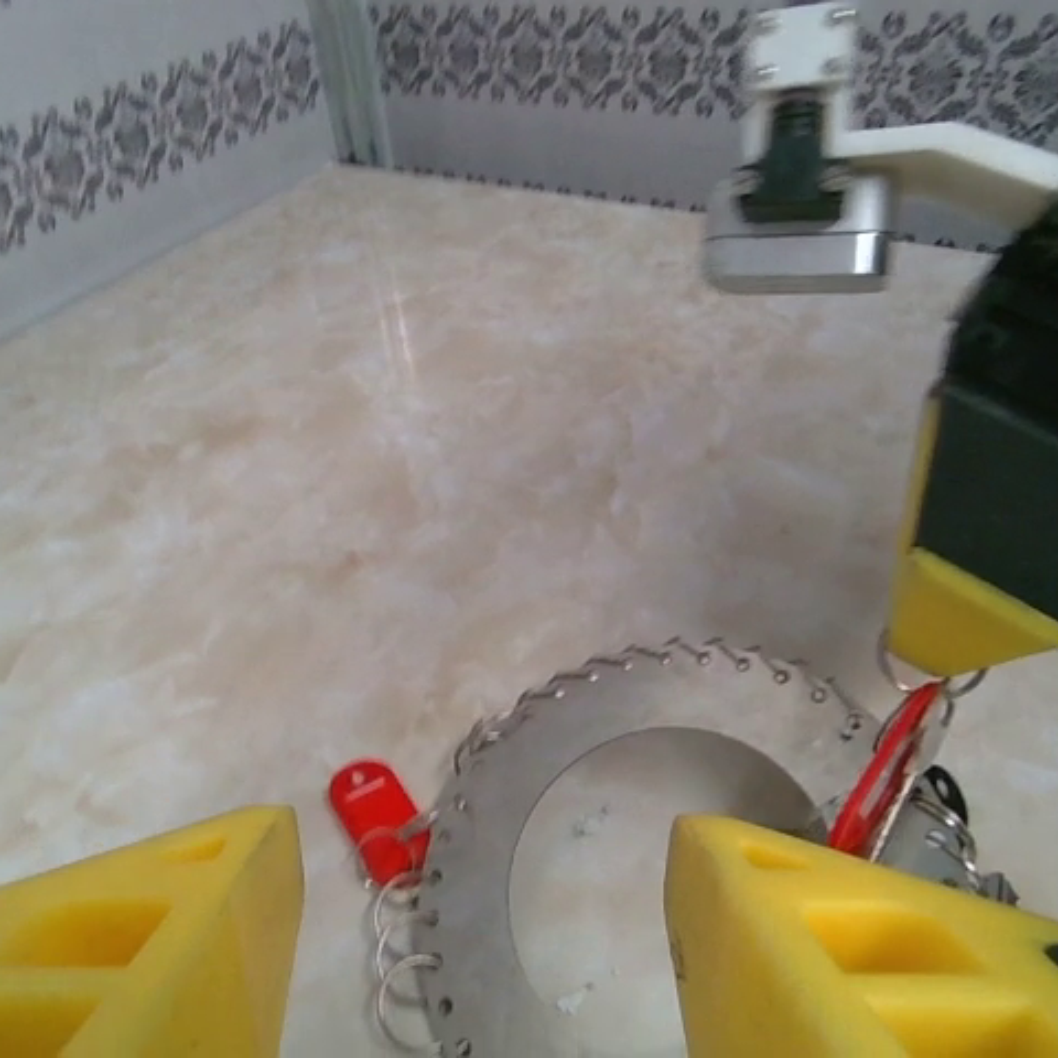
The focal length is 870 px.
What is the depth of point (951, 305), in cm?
46.6
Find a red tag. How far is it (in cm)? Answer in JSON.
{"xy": [371, 803], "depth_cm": 26.8}
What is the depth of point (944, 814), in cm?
20.7
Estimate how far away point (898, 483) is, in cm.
36.4
